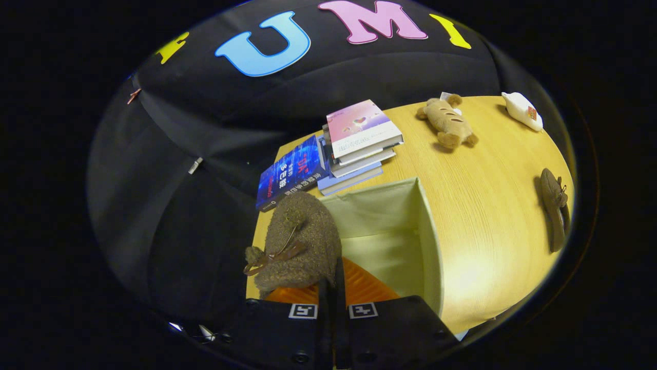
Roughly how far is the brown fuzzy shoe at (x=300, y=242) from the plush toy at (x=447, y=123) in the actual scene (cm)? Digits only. 43.0
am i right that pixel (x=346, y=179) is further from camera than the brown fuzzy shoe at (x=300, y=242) yes
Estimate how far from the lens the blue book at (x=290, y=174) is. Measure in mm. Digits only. 445
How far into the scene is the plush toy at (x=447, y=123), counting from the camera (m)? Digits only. 0.311
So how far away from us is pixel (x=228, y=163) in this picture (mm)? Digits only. 723
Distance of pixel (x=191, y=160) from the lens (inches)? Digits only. 23.0
